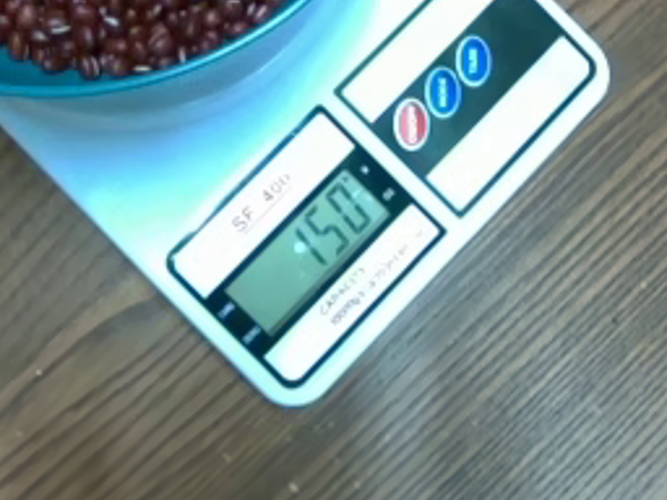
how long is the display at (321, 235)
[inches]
2.0 in
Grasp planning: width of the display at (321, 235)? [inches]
0.8 in
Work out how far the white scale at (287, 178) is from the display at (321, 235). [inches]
0.8 in
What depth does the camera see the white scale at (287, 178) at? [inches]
10.2 in
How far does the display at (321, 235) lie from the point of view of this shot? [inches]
10.2 in
